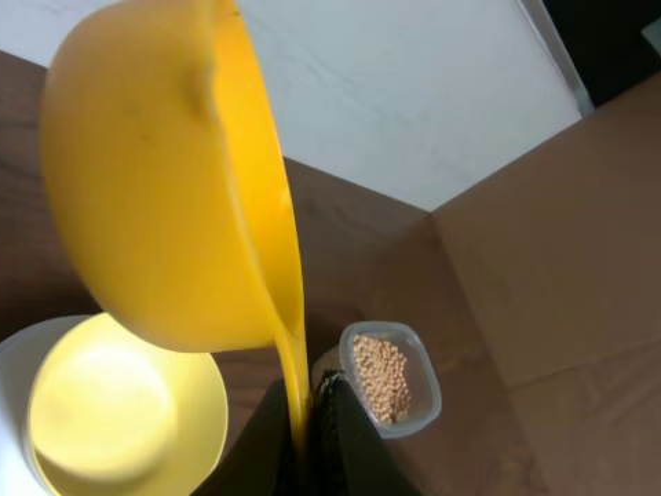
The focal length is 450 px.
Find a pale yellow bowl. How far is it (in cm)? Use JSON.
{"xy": [127, 404], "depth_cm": 29.1}
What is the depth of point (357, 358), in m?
0.448
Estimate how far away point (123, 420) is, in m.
0.285
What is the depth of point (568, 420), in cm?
80.1
